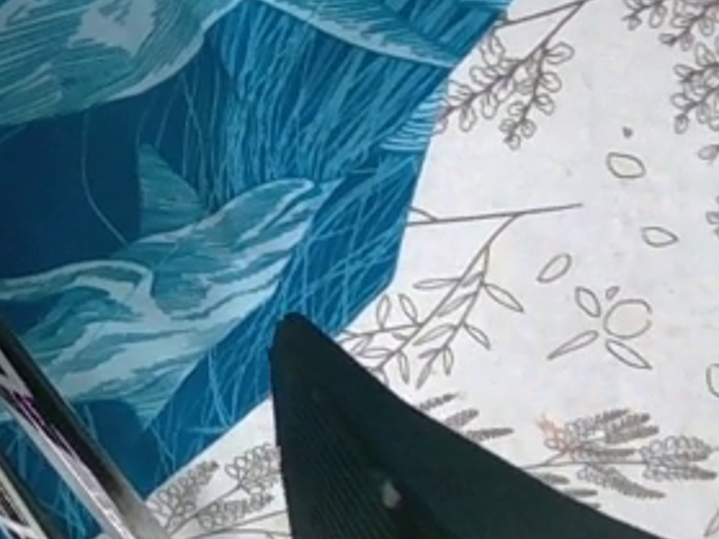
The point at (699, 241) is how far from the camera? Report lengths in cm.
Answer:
20.4 cm
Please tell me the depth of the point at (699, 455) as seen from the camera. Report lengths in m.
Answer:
0.226 m
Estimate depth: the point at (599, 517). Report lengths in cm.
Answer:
9.1 cm
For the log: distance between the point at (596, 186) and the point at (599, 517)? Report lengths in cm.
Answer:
11.1 cm
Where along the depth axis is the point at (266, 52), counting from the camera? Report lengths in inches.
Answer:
6.1 in
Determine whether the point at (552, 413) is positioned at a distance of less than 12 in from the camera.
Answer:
Yep
